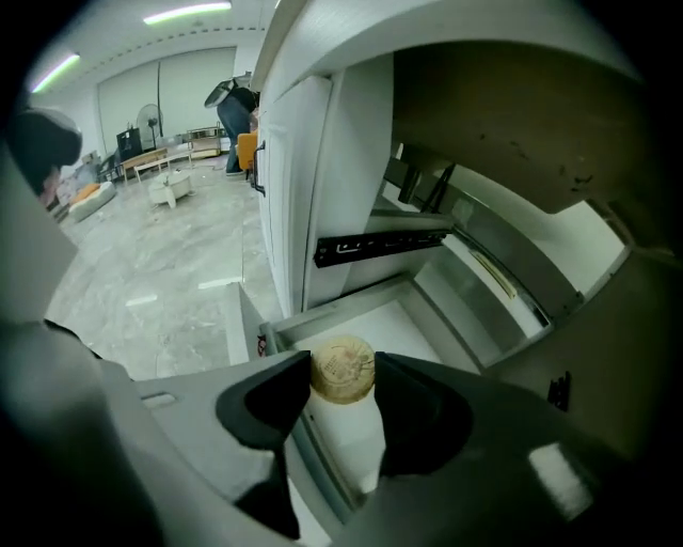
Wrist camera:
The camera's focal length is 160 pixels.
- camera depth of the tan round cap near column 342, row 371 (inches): 3.6
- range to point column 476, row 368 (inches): 6.1
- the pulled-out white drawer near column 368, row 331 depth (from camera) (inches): 9.3
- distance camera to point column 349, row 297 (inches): 8.6
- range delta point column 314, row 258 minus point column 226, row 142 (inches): -90.1
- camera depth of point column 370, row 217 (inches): 5.6
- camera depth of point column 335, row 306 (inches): 8.1
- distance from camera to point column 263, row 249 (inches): 33.7
